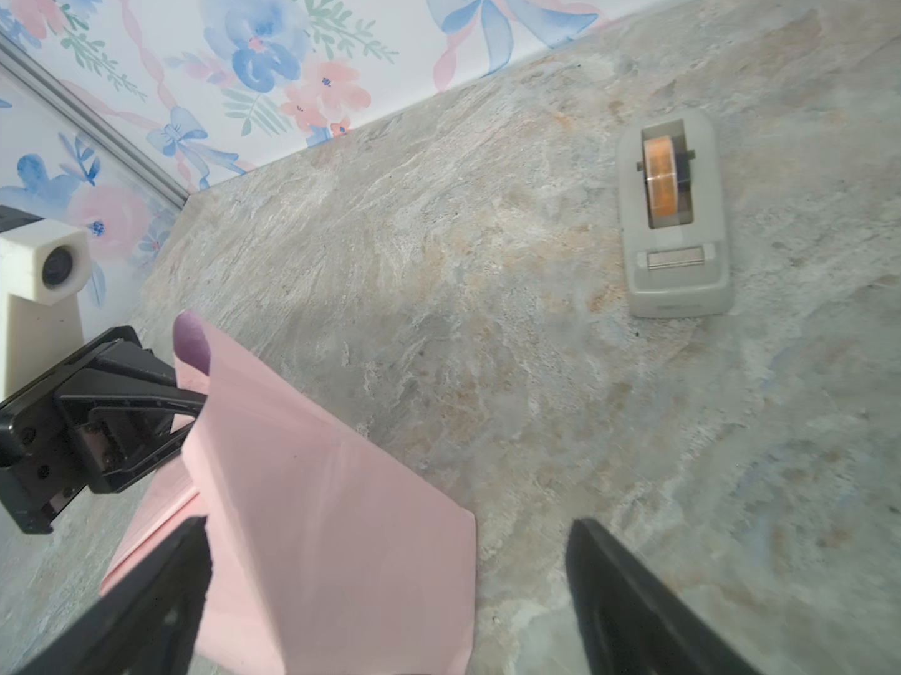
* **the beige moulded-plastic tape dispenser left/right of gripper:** right
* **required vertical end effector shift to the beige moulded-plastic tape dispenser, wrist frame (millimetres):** up by 26
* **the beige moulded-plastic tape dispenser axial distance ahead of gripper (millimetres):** 182
